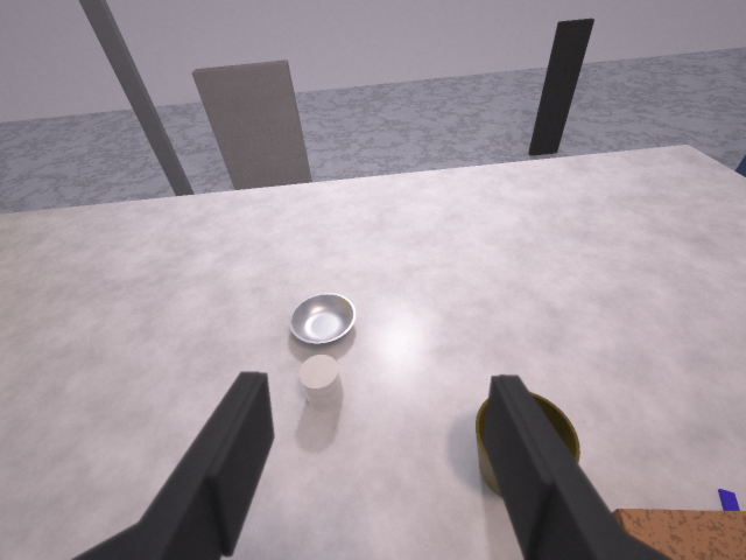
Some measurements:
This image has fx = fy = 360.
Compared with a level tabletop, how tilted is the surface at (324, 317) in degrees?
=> 2 degrees.
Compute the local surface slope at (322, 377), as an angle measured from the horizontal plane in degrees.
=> 0 degrees.
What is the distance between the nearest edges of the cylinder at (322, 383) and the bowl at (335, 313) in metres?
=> 0.040 metres.
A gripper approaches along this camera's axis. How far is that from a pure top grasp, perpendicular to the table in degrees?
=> 47 degrees.
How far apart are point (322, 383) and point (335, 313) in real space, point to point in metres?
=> 0.154 metres.
